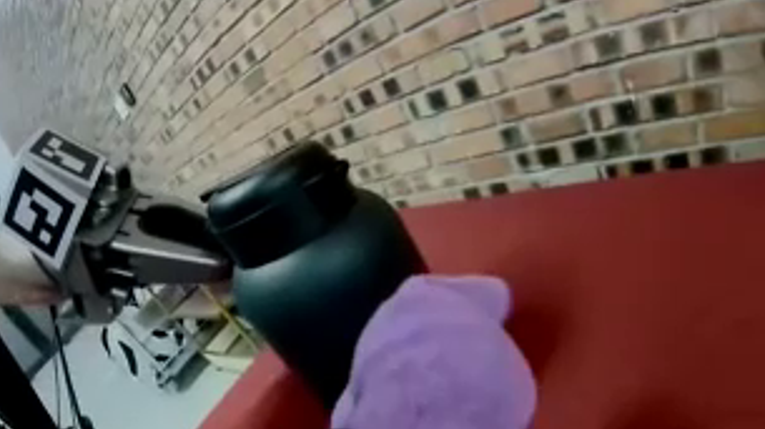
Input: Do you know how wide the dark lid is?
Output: roughly 5 cm
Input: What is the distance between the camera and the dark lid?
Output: roughly 21 cm
